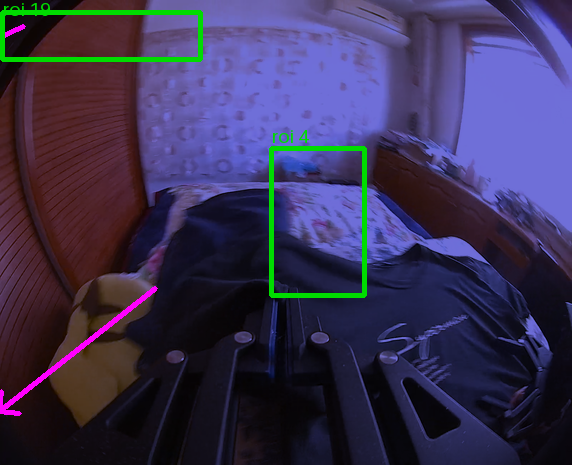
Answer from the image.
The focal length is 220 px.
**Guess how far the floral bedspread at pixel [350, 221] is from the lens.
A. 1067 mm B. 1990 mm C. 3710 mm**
A

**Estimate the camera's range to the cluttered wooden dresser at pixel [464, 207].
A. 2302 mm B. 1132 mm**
B

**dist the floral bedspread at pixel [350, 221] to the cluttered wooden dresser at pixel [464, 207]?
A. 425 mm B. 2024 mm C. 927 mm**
C

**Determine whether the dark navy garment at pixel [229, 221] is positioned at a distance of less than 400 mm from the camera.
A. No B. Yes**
B

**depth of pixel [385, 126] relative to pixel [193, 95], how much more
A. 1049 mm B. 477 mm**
B

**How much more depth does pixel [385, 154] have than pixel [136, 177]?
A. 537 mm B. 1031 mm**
B

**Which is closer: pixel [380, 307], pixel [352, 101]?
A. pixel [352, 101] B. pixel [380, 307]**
B

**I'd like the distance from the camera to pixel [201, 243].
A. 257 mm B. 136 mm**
A

